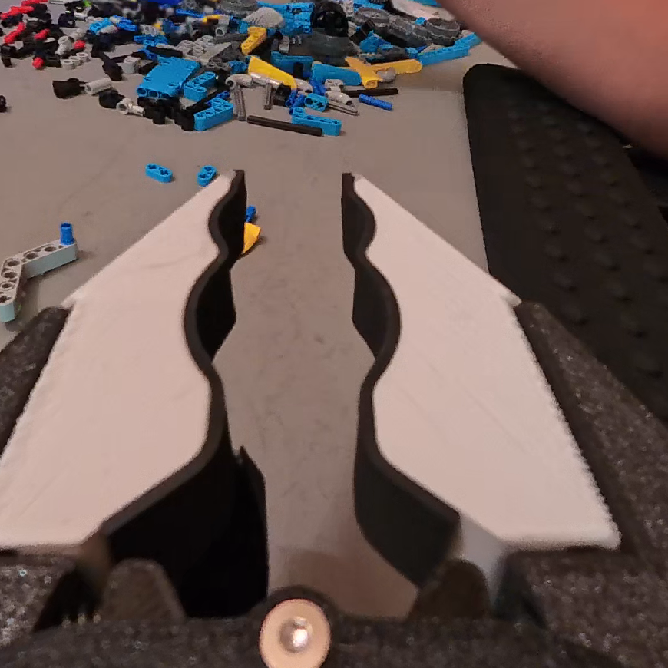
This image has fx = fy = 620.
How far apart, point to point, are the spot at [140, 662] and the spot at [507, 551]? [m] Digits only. 0.036
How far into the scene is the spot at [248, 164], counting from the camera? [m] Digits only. 0.334
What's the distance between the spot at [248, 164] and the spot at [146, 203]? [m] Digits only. 0.068
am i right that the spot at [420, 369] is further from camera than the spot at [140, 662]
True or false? true
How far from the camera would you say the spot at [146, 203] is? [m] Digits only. 0.292
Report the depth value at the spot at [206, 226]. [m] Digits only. 0.110
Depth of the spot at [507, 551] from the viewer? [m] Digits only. 0.068
